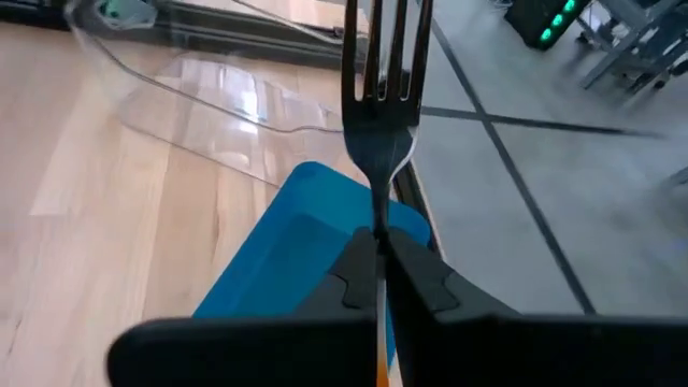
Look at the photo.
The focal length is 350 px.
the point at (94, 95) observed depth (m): 0.363
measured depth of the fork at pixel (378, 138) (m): 0.100
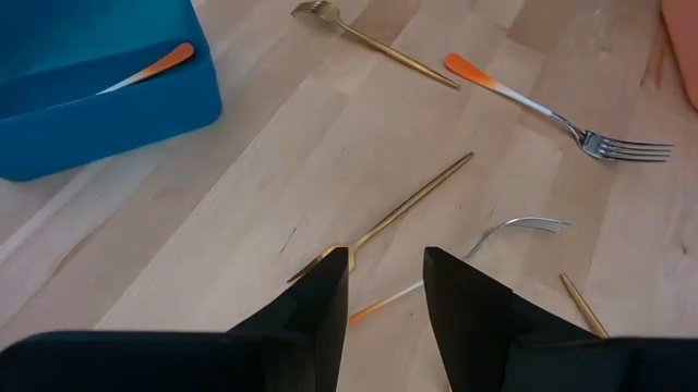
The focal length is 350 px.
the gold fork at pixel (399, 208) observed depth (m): 0.274
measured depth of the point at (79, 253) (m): 0.246
